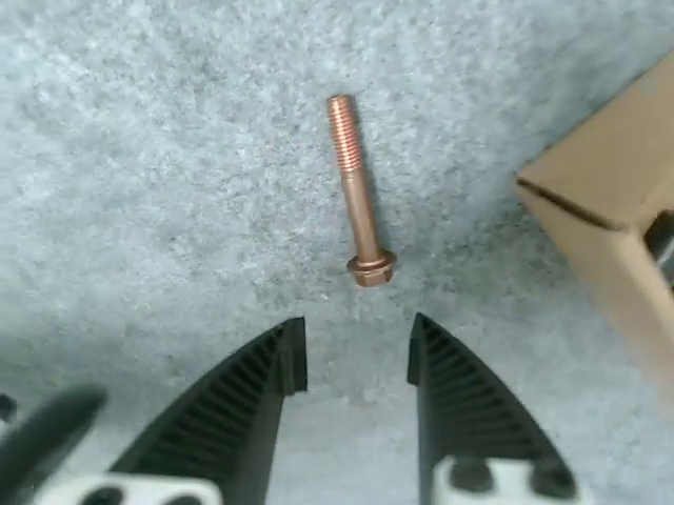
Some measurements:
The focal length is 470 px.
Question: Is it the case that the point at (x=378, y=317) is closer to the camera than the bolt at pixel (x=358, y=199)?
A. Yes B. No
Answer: B

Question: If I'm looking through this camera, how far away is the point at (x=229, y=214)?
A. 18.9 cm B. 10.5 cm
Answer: A

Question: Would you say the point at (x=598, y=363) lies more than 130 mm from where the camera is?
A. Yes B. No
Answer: A

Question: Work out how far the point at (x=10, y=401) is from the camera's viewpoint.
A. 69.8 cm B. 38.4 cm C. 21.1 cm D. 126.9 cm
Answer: C

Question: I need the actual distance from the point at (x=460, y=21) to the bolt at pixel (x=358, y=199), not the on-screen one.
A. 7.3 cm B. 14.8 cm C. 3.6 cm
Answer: A

